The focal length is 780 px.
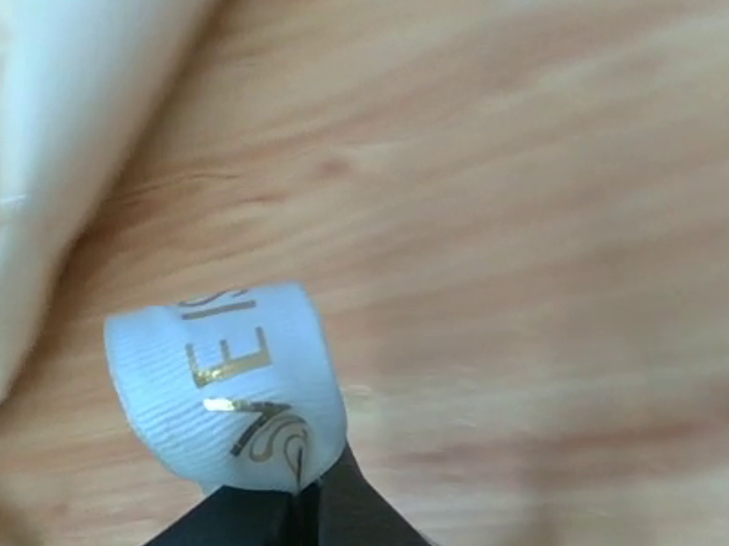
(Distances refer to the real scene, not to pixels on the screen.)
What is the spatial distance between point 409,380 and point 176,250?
115 millimetres

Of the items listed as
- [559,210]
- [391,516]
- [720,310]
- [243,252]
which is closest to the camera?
[391,516]

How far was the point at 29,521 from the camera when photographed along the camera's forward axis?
32.4cm

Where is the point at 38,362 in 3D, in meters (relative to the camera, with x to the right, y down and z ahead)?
(-0.144, 0.040, 0.337)

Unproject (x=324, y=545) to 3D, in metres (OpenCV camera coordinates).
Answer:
(-0.004, 0.029, 0.081)

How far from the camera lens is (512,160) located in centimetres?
26.6

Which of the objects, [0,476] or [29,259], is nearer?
[29,259]

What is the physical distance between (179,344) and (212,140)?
0.755 feet

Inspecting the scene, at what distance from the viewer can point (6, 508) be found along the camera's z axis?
0.331 m

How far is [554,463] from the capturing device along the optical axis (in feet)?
0.795

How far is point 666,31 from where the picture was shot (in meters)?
0.253

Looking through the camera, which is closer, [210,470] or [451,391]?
[210,470]

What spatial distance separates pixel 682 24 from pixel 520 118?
0.056m

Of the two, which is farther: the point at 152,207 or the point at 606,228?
the point at 152,207

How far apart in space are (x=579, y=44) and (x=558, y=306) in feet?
0.286

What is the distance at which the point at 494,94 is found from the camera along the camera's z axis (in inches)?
10.74

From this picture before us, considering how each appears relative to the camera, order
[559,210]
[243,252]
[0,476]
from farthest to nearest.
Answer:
[0,476], [243,252], [559,210]

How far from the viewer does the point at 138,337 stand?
0.101 m

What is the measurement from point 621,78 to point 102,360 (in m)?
0.227

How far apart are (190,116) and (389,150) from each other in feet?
0.305

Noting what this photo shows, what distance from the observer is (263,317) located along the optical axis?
0.106 meters

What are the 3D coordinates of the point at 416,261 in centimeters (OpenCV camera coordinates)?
(1.8, -0.4, 27.4)

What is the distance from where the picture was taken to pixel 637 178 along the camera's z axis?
0.248m
